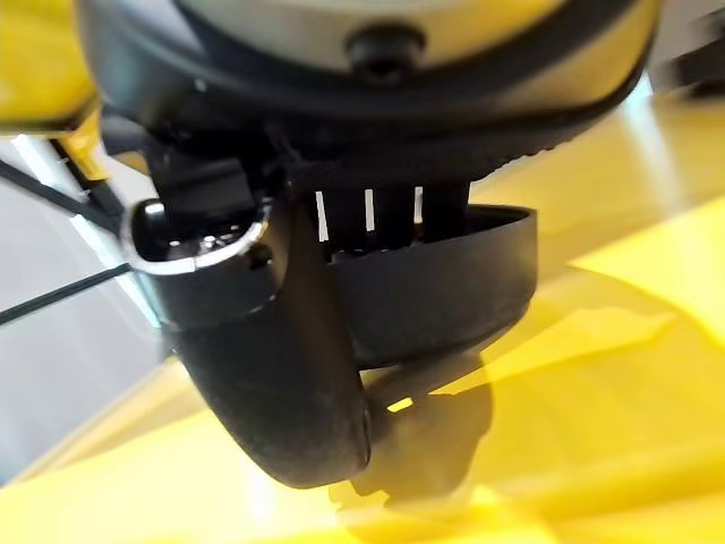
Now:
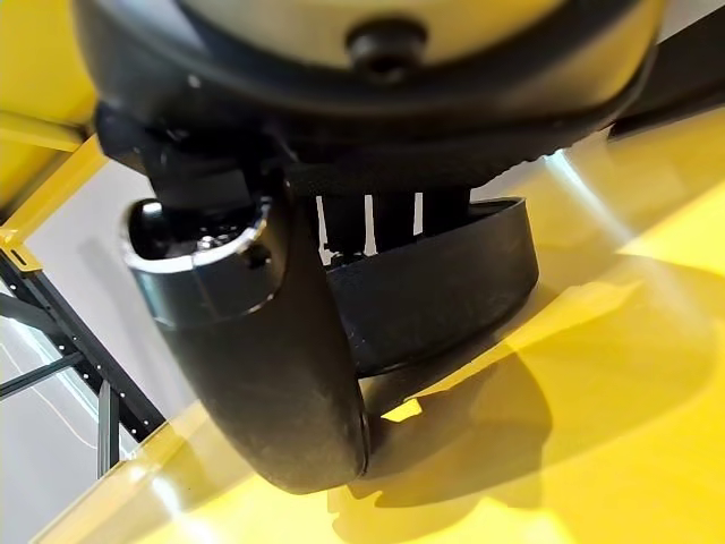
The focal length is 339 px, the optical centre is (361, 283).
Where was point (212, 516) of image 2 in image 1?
hidden
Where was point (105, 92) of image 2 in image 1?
on the gripper
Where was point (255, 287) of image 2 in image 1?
on the gripper
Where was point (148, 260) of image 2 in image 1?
on the gripper
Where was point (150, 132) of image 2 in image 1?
on the gripper
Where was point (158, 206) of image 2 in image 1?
on the gripper
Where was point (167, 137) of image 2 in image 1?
on the gripper
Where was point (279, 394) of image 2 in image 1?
on the gripper
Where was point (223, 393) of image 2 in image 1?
on the gripper
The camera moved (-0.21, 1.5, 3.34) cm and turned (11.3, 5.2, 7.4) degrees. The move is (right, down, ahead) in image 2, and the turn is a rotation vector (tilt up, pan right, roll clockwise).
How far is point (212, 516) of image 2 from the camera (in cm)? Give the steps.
Same point in image 1: hidden, so can't triangulate
Depth by eye ~ 12.9 cm
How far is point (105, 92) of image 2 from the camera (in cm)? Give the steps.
Same point in image 1: it moves with the camera, so can't triangulate
Depth by eye ~ 5.4 cm
